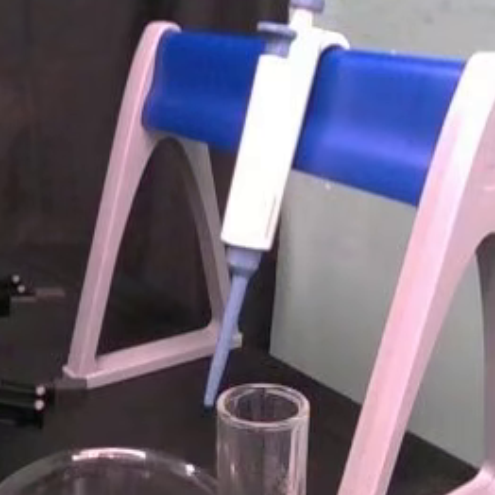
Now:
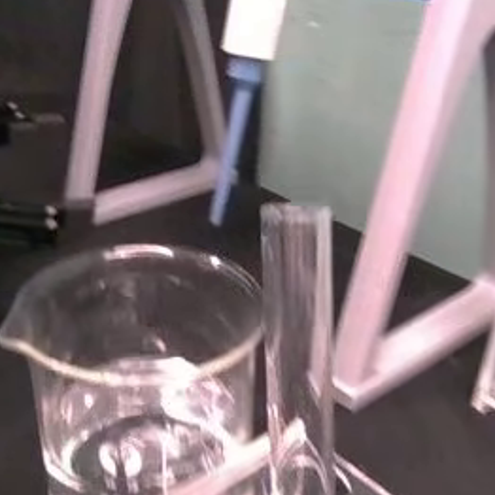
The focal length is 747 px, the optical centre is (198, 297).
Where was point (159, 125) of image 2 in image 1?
[172, 282]
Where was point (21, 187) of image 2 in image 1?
[27, 345]
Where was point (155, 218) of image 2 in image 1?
[159, 381]
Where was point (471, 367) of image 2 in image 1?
out of view
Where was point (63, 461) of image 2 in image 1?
out of view
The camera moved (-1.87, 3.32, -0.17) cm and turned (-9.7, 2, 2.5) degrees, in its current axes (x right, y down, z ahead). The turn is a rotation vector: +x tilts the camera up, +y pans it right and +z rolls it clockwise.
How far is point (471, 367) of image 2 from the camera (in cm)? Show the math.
Match in image 1: out of view, so can't triangulate
Depth by eye ≈ 44.1 cm
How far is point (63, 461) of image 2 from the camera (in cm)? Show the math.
Match in image 1: out of view, so can't triangulate
Depth by eye ≈ 27.9 cm
